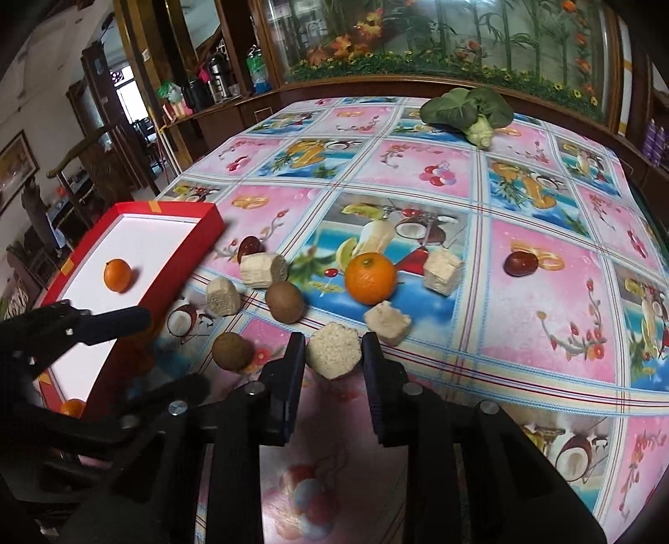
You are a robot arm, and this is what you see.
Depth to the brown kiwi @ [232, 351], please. 13.5 cm
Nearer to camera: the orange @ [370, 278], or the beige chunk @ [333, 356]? the beige chunk
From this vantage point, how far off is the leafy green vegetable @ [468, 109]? 26.1 cm
